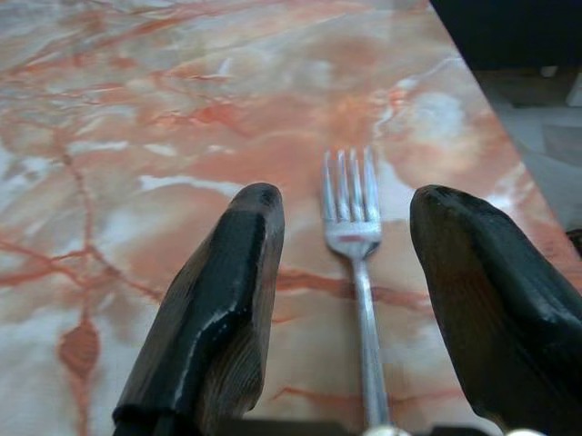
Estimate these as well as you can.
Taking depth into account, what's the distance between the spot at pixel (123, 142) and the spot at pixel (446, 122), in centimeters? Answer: 19.0 centimeters.
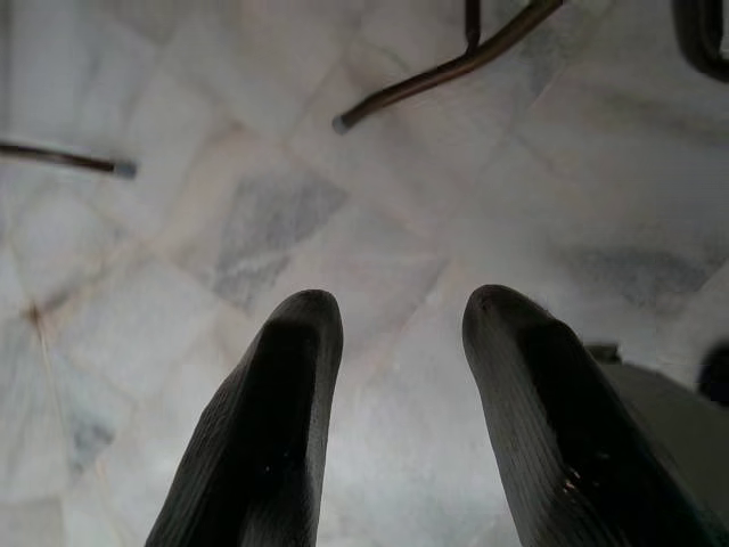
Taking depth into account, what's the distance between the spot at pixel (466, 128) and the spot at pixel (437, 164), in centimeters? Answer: 6.6 centimeters.
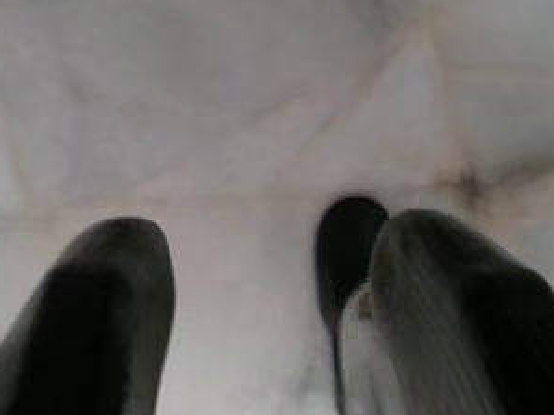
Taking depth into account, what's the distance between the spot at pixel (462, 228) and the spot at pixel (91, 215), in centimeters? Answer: 59.6 centimeters.
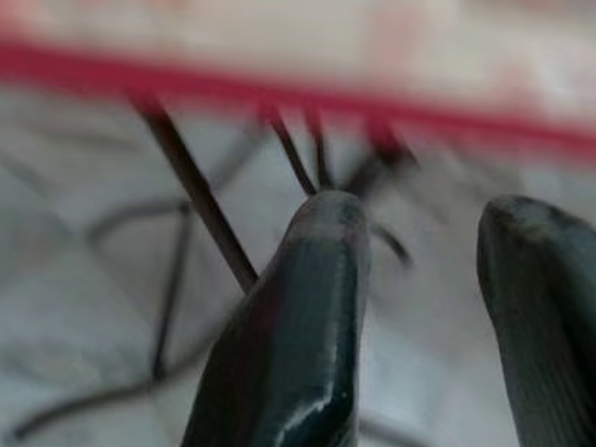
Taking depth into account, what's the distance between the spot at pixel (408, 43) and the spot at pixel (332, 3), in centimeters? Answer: 3.9 centimeters.
